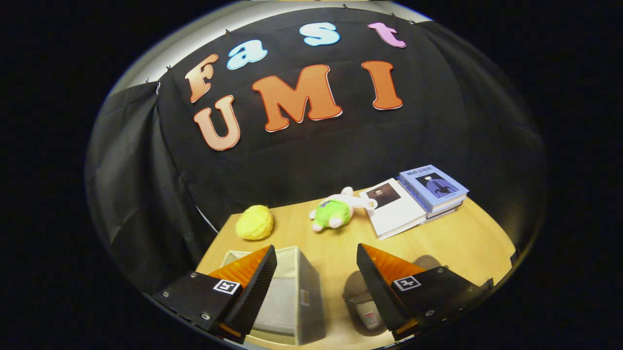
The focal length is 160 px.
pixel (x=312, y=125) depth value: 672 mm
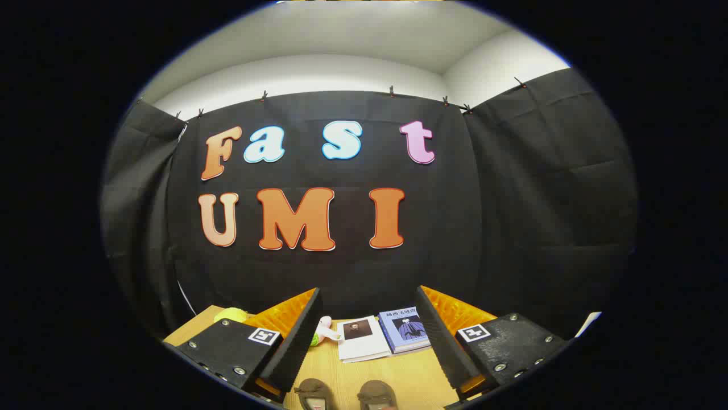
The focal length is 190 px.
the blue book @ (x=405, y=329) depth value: 485 mm
